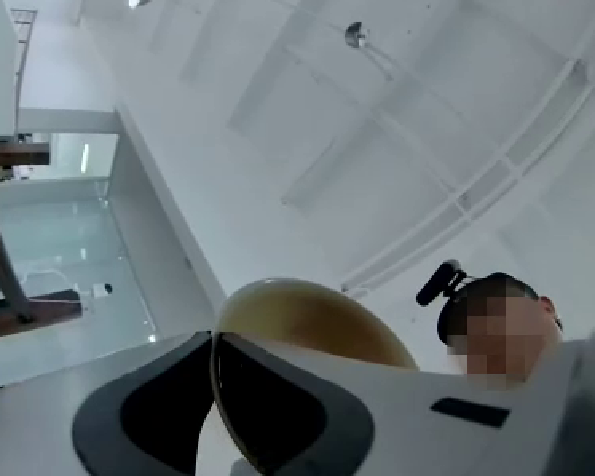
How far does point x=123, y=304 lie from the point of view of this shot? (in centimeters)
Around 264.1 centimeters.
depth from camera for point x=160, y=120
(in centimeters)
Around 224.0 centimeters.
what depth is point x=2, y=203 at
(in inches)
Around 65.7 inches.
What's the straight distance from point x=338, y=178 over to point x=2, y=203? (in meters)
Around 4.552 meters.
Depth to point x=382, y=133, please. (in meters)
Around 2.316 meters.
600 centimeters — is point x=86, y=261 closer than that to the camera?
Yep.
